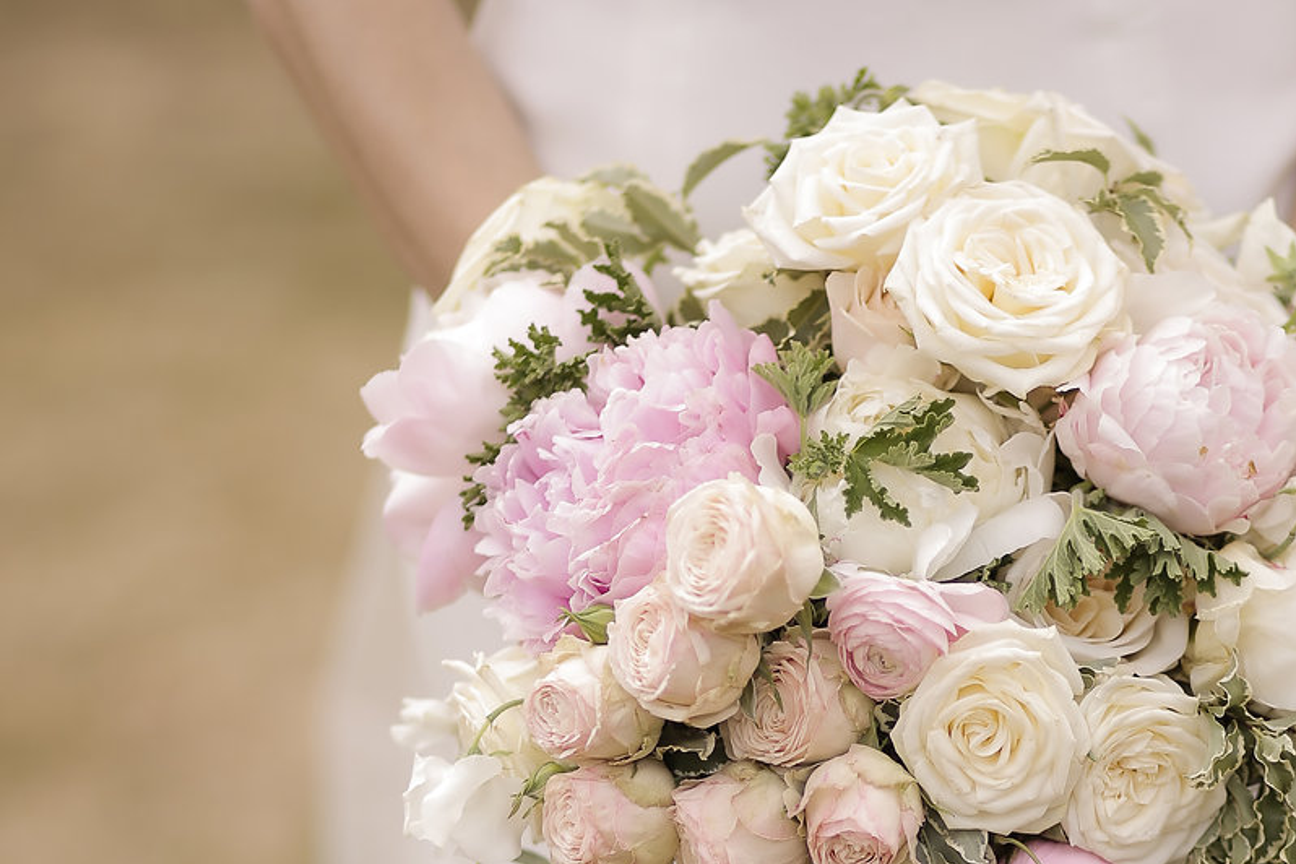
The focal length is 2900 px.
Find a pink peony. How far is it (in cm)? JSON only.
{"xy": [622, 470], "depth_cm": 86.5}
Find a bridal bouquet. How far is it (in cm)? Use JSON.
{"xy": [963, 764], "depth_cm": 83.4}
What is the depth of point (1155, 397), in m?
0.856
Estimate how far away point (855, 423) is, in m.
0.868
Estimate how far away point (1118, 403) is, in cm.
86.5
